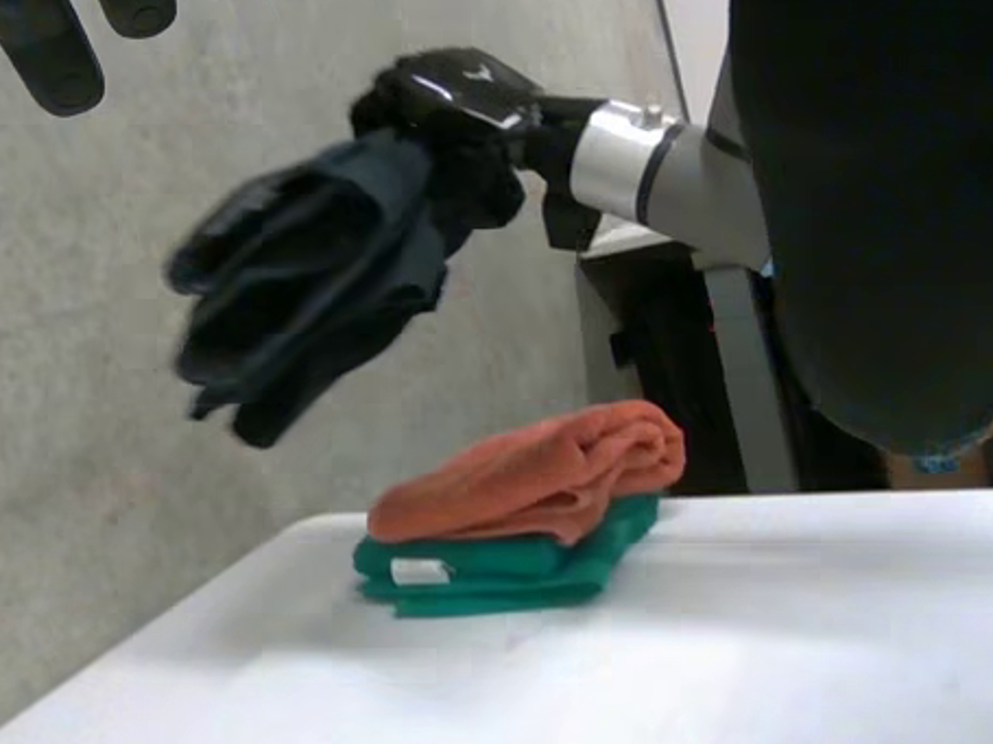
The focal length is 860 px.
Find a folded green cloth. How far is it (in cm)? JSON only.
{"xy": [500, 568], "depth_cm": 63.3}
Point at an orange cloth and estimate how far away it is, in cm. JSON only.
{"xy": [544, 463], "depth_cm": 60.9}
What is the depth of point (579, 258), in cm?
182.6
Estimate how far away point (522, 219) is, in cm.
162.8
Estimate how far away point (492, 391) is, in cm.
142.5
